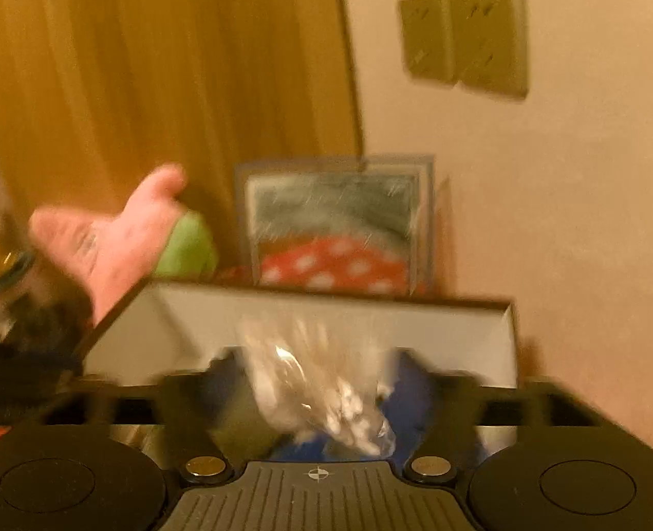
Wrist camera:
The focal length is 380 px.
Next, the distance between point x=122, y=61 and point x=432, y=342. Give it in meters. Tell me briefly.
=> It's about 0.460 m.
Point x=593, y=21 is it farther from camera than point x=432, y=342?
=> no
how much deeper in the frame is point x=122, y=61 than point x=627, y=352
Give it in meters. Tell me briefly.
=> 0.165 m.
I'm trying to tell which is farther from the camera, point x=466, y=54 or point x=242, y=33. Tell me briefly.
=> It would be point x=242, y=33.
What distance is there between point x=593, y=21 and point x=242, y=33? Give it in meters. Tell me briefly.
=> It's about 0.395 m.
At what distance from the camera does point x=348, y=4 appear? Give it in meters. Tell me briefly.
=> 0.424 m or so.
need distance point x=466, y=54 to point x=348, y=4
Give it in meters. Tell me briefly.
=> Close to 0.242 m.
